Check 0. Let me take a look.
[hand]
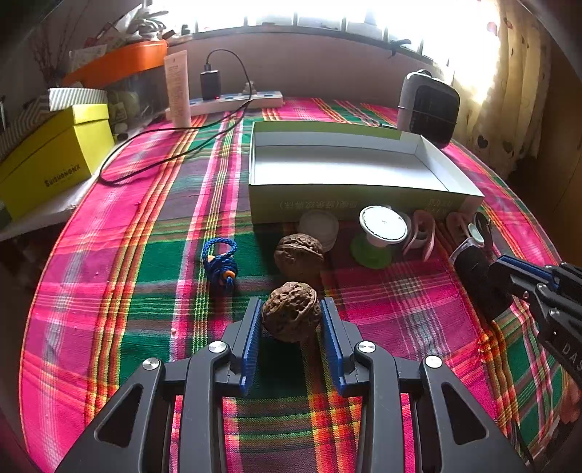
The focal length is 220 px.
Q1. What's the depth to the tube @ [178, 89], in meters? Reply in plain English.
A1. 0.264 m from the camera.

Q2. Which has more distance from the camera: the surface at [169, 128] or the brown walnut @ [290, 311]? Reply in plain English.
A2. My answer is the surface at [169, 128].

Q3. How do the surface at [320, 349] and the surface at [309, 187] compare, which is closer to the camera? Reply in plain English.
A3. The surface at [320, 349], by the look of it.

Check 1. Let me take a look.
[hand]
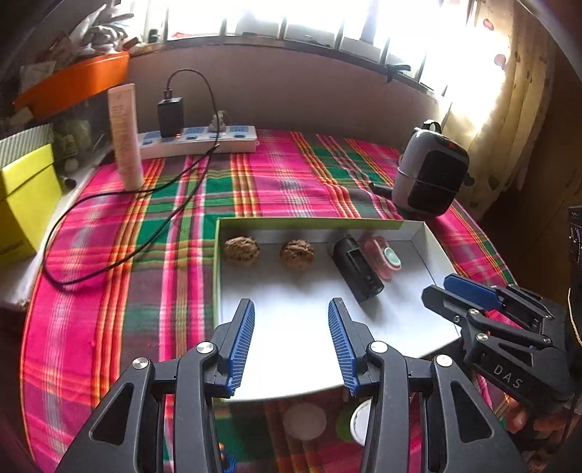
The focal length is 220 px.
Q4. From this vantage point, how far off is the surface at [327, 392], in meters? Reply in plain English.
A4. That's 0.138 m.

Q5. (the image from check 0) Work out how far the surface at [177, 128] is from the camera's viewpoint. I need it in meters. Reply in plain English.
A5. It's 0.298 m away.

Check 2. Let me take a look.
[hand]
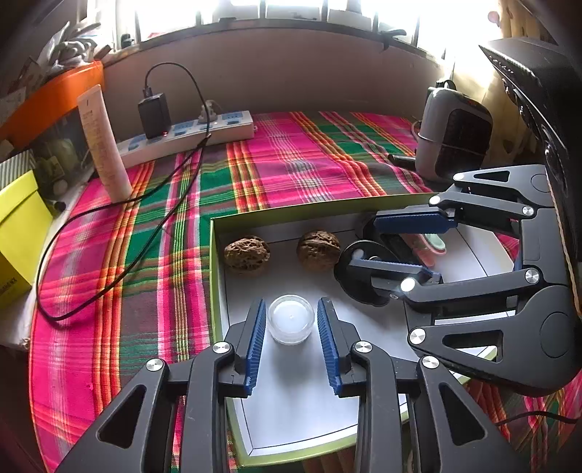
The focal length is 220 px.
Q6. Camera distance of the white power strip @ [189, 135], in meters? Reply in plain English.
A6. The white power strip @ [189, 135] sits about 0.271 m away.

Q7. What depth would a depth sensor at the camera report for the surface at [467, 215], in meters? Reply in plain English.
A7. It's roughly 0.102 m from the lens.

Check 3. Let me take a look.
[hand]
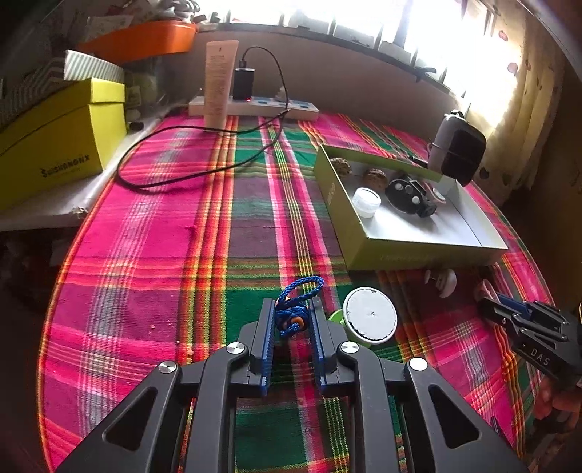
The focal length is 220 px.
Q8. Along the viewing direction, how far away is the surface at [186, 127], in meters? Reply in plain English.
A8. 0.282 m, roughly.

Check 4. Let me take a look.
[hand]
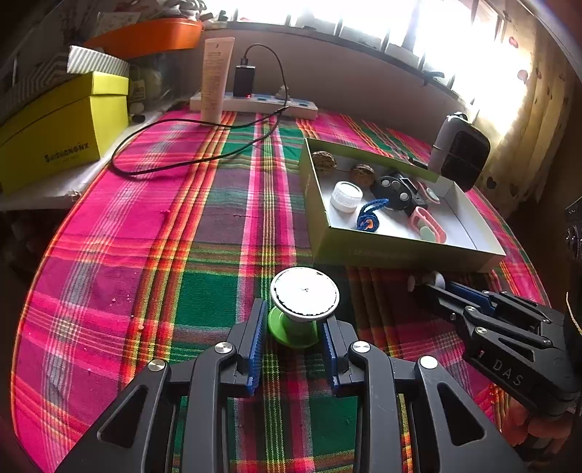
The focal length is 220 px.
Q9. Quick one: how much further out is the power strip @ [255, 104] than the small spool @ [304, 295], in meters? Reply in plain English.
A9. Depth difference is 0.255 m.

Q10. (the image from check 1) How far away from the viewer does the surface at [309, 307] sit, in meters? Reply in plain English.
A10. About 0.185 m.

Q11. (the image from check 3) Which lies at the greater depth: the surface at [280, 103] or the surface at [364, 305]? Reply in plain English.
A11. The surface at [280, 103], by depth.

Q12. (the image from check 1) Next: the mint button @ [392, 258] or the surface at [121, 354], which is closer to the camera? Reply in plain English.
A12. It's the surface at [121, 354].

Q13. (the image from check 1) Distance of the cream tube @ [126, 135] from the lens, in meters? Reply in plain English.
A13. Around 0.191 m.

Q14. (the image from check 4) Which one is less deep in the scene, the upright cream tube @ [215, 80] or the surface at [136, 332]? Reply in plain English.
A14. Closer: the surface at [136, 332]

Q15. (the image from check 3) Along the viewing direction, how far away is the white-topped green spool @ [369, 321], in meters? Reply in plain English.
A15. 0.108 m, roughly.

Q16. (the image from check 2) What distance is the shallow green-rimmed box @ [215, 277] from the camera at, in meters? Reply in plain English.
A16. About 0.124 m.

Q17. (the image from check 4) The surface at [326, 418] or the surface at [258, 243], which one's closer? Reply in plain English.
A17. The surface at [326, 418] is nearer.

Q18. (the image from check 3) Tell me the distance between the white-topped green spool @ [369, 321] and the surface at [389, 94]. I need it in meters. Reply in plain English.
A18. Just about 0.690 m.

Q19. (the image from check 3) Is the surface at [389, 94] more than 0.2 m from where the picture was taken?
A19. yep

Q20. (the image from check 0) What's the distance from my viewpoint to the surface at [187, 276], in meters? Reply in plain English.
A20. The camera is 0.140 m from the surface at [187, 276].

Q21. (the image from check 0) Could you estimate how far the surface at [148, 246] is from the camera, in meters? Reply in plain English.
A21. About 0.154 m.

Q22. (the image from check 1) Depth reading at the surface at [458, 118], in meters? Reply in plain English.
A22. The surface at [458, 118] sits about 0.480 m away.

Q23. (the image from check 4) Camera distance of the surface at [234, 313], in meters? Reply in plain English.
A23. Estimated at 0.125 m.

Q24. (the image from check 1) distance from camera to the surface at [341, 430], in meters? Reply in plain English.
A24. It's roughly 0.119 m from the lens.

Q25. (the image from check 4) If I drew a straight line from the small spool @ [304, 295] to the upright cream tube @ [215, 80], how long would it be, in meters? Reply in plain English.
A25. Approximately 0.321 m.

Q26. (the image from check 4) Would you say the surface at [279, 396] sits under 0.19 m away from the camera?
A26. yep

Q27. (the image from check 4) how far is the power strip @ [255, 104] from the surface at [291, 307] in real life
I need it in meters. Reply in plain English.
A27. I'd say 0.401 m.

